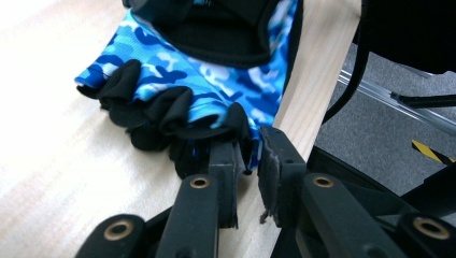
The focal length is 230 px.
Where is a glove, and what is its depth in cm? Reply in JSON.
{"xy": [171, 95], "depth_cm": 8.3}
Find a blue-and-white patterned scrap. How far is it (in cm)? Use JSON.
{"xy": [224, 85], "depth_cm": 9.7}
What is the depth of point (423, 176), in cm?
98.8
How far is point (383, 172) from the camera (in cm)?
95.8
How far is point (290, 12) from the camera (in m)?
0.122
